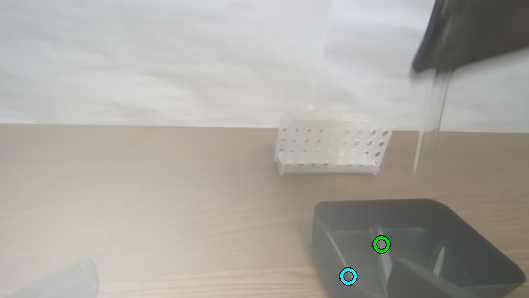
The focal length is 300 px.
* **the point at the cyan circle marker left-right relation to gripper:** right
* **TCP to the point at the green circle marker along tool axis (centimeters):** 21
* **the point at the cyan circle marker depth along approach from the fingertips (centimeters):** 13
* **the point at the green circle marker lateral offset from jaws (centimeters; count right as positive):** 16
